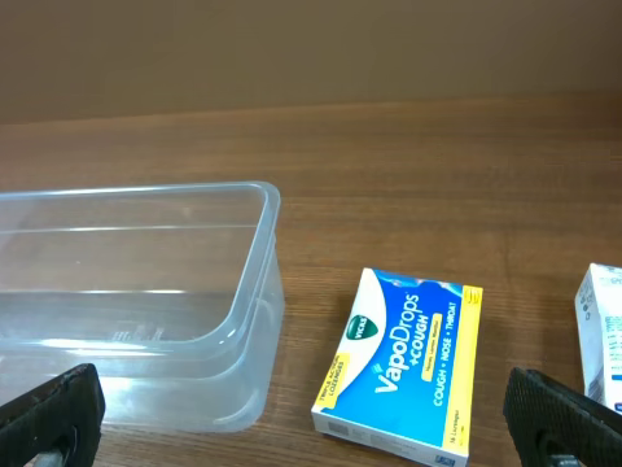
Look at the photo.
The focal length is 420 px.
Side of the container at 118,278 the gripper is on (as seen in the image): right
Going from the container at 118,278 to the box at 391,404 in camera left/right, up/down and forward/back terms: 7.9 inches right, 2.1 inches down and 4.7 inches back.
